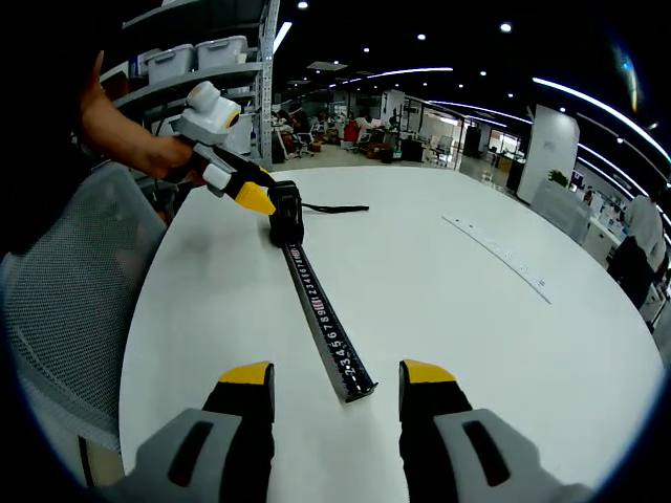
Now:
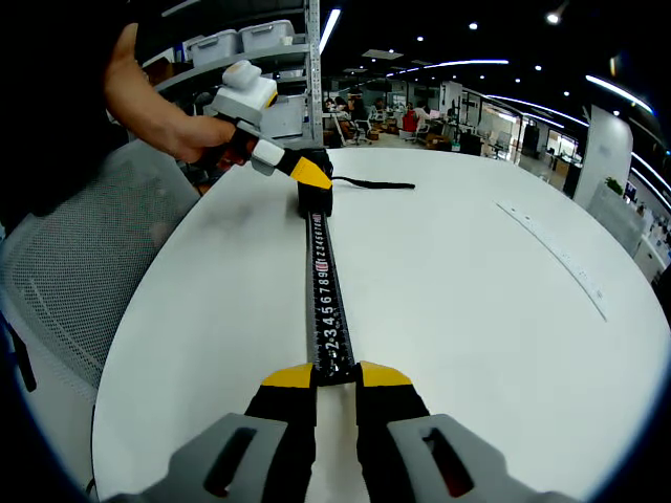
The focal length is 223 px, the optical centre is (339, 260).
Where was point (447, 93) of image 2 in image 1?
[388, 101]
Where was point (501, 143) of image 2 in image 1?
[442, 146]
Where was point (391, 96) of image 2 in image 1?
[332, 107]
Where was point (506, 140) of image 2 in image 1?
[448, 143]
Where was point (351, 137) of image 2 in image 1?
[293, 150]
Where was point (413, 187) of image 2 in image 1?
[367, 208]
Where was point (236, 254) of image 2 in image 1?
[223, 284]
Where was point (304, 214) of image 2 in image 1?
[280, 244]
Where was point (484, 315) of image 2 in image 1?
[443, 313]
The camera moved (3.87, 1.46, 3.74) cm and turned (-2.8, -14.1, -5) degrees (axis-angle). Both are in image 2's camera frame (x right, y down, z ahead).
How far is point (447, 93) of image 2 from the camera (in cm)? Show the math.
Match in image 1: (388, 101)
Lens distortion: too large to triangulate
Estimated depth ~ 437.5 cm
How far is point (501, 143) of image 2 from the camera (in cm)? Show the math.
Match in image 1: (442, 146)
Lens distortion: too large to triangulate
Estimated depth ~ 399.9 cm
